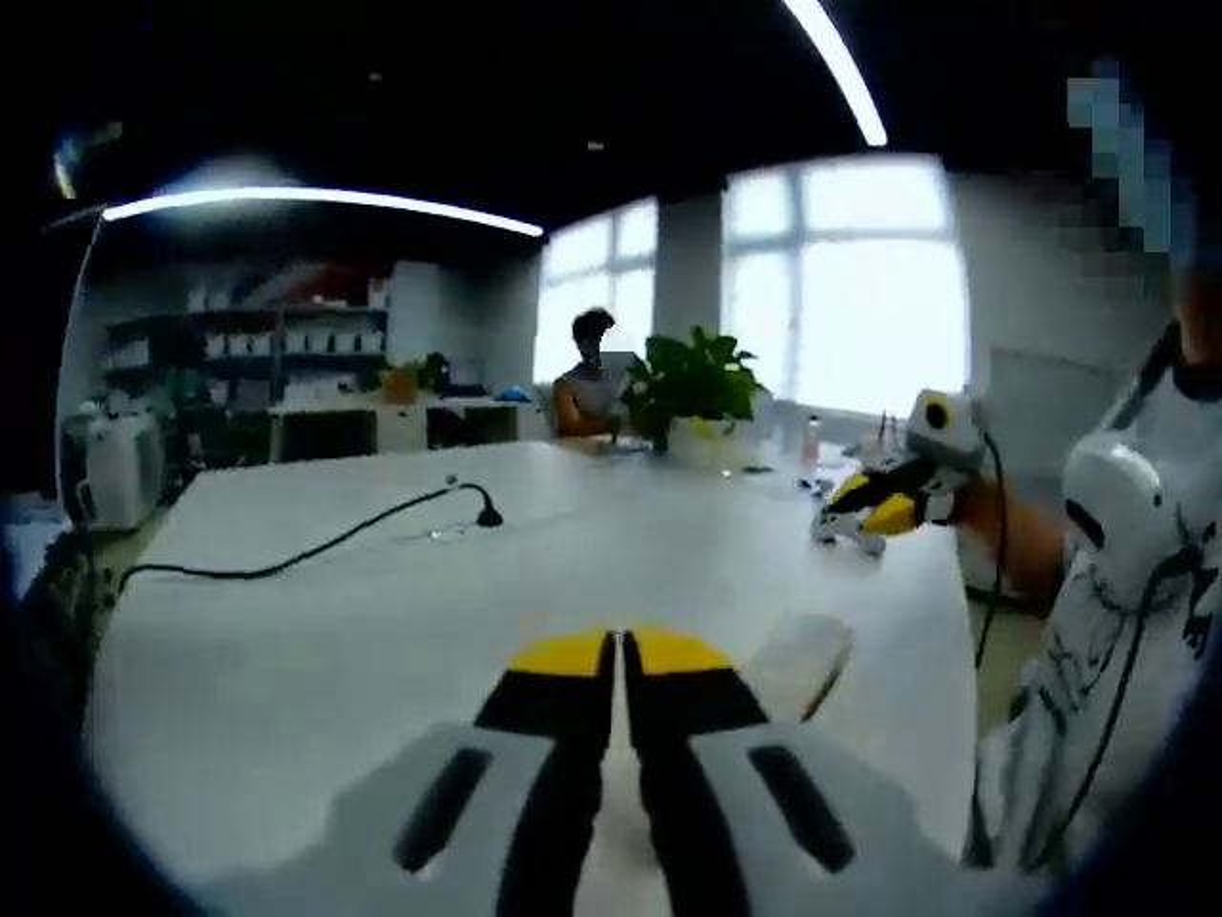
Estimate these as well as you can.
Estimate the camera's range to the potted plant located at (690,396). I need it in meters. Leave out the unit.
1.034
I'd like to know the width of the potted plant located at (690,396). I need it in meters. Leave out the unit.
0.369
